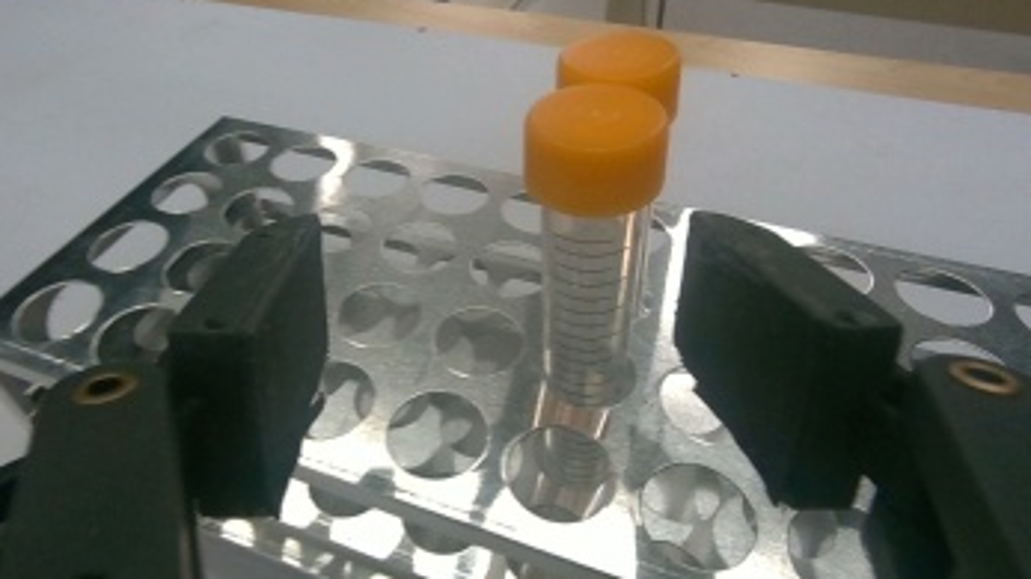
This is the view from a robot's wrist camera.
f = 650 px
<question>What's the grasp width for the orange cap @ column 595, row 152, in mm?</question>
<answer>19 millimeters</answer>
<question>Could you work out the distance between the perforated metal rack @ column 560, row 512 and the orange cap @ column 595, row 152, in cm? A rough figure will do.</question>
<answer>6 centimeters</answer>
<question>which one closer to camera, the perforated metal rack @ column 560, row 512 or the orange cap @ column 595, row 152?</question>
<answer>the orange cap</answer>
